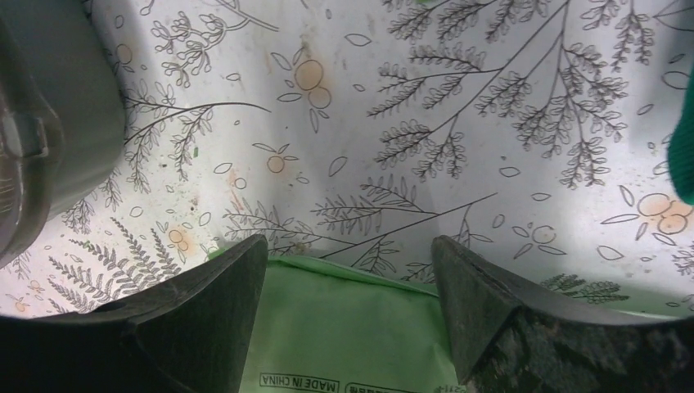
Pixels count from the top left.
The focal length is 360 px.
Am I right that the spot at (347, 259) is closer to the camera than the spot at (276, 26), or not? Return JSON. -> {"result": false}
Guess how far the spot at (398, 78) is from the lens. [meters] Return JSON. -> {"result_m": 0.134}
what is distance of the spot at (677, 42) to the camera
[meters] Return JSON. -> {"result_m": 0.108}
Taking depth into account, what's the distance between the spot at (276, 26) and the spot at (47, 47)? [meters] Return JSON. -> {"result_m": 0.086}
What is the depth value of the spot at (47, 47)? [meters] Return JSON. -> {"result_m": 0.132}
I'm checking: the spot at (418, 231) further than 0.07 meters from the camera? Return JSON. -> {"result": true}
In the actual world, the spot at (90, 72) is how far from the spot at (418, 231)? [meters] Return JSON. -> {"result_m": 0.156}
